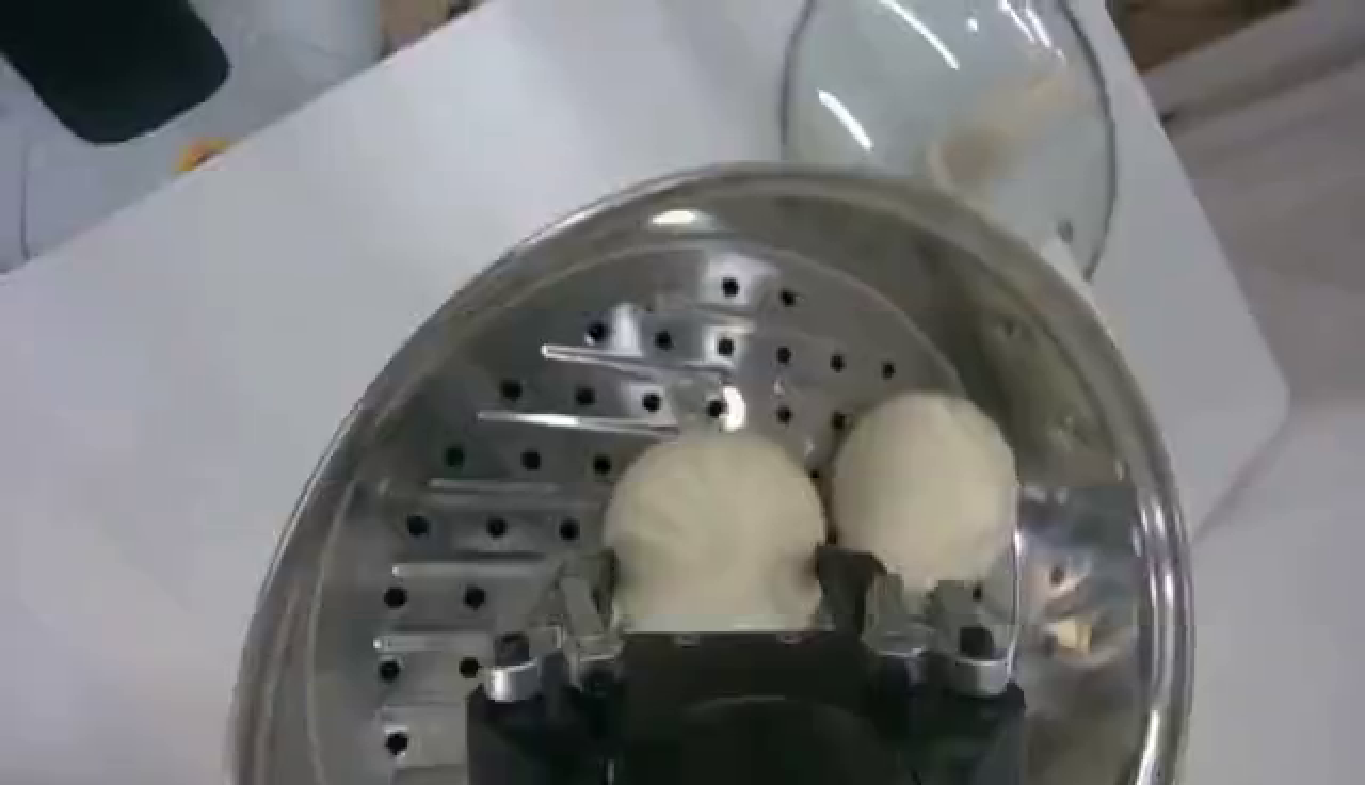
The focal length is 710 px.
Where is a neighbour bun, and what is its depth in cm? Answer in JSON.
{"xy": [922, 483], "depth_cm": 25.2}
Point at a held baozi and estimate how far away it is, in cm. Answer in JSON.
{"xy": [713, 517], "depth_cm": 19.0}
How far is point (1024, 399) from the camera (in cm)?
27.9
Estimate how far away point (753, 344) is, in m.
0.271
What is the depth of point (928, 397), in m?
0.270
